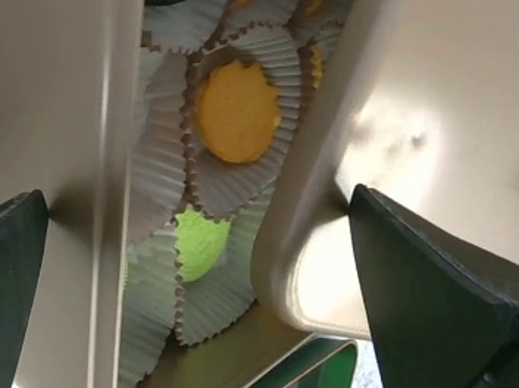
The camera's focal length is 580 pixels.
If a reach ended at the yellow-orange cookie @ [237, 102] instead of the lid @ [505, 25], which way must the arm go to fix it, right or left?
right
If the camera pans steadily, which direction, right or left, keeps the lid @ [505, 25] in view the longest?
right
